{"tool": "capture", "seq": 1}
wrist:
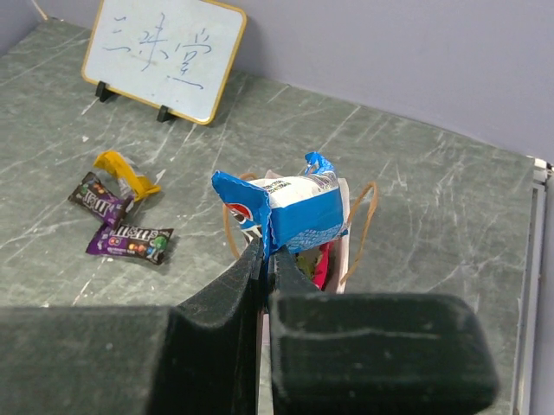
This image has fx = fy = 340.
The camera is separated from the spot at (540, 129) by 56.0 cm.
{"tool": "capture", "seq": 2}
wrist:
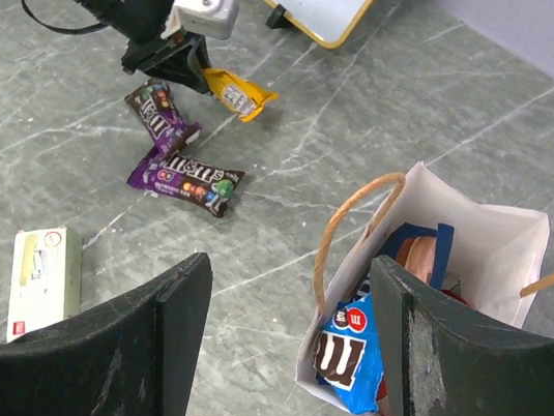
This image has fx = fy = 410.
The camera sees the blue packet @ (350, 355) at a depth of 21.4 cm.
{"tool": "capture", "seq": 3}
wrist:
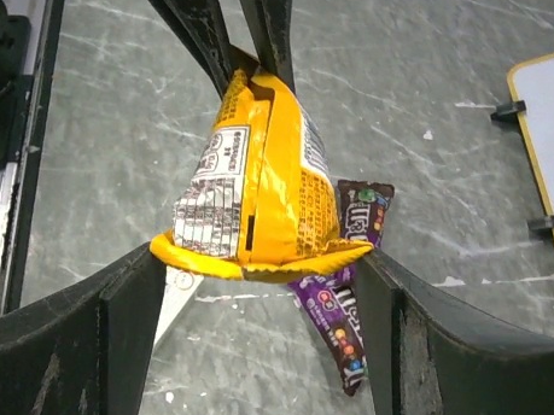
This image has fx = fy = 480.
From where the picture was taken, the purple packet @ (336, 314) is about 43.5 cm away.
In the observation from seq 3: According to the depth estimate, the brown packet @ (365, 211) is 47.5 cm from the camera.
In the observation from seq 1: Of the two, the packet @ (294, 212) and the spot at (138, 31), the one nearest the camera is the packet @ (294, 212).
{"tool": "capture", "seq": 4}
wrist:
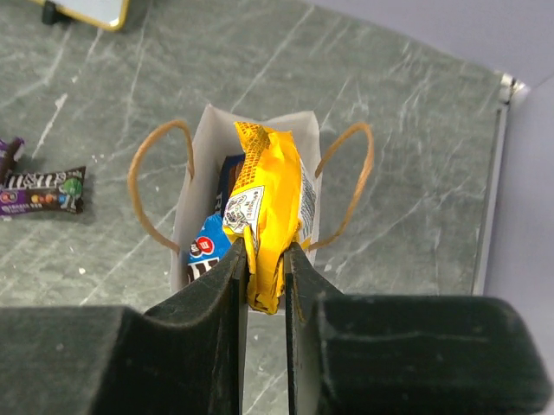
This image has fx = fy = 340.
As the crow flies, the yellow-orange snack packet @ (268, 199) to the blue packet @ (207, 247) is 10.2 cm.
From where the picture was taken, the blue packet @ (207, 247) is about 22.8 cm away.
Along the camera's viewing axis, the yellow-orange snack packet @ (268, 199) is 14.2 cm out.
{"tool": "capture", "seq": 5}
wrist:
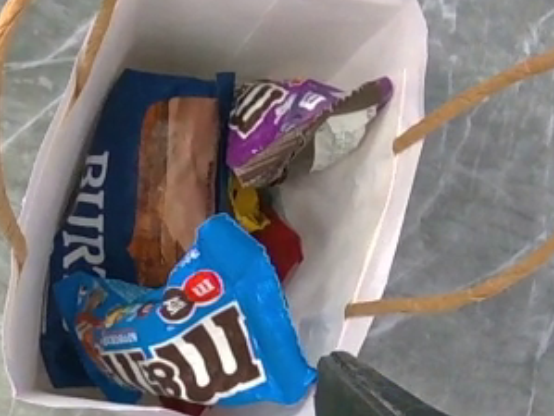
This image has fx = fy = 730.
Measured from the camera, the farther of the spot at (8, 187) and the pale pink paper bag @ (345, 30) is the spot at (8, 187).
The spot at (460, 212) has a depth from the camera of 47.2 cm.
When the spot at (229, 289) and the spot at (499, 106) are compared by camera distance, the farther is the spot at (499, 106).
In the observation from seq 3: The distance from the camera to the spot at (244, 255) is 13.0 cm.
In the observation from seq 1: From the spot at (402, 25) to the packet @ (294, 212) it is 49.7 cm.
